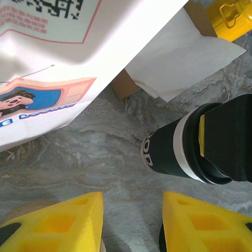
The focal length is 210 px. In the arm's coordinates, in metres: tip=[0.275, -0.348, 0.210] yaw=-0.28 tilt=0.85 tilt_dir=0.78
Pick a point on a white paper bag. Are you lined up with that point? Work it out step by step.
White paper bag: at (28, 68)
Spot straight below the gripper: (58, 190)
Gap right in the picture ≈ -0.049 m
Gap up in the picture ≈ 0.054 m
Picture right, in the arm's axes = (cos(yaw), sin(yaw)) = (cos(-0.28), sin(-0.28)) = (0.961, -0.276)
Picture up, in the arm's axes = (-sin(yaw), cos(yaw)) = (0.276, 0.961)
Move = gap right * picture right + gap up * picture up = -0.049 * (0.961, -0.276) + 0.054 * (0.276, 0.961) = (-0.032, 0.065) m
Goal = tip + move = (0.275, -0.348) + (-0.032, 0.065) = (0.243, -0.283) m
Distance to move = sqrt((-0.032)^2 + 0.065^2) = 0.072 m
Lined up (within 0.02 m)? 0.072 >= 0.02, so no
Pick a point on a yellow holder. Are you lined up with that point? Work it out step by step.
Yellow holder: at (237, 16)
Spot straight below the gripper: (58, 190)
Gap right in the picture ≈ 0.257 m
Gap up in the picture ≈ 0.292 m
Picture right, in the arm's axes = (cos(yaw), sin(yaw)) = (cos(-0.28), sin(-0.28)) = (0.961, -0.276)
Picture up, in the arm's axes = (-sin(yaw), cos(yaw)) = (0.276, 0.961)
Move = gap right * picture right + gap up * picture up = 0.257 * (0.961, -0.276) + 0.292 * (0.276, 0.961) = (0.328, 0.210) m
Goal = tip + move = (0.275, -0.348) + (0.328, 0.210) = (0.603, -0.138) m
Distance to move = sqrt(0.328^2 + 0.210^2) = 0.389 m
Lined up (within 0.02 m)? 0.389 >= 0.02, so no
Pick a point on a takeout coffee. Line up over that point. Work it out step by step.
Takeout coffee: at (166, 152)
Spot straight below the gripper: (58, 190)
Gap right in the picture ≈ 0.107 m
Gap up in the picture ≈ 0.044 m
Picture right, in the arm's axes = (cos(yaw), sin(yaw)) = (cos(-0.28), sin(-0.28)) = (0.961, -0.276)
Picture up, in the arm's axes = (-sin(yaw), cos(yaw)) = (0.276, 0.961)
Move = gap right * picture right + gap up * picture up = 0.107 * (0.961, -0.276) + 0.044 * (0.276, 0.961) = (0.115, 0.013) m
Goal = tip + move = (0.275, -0.348) + (0.115, 0.013) = (0.390, -0.335) m
Distance to move = sqrt(0.115^2 + 0.013^2) = 0.116 m
Already lined up (within 0.02 m)? 0.116 >= 0.02, so no
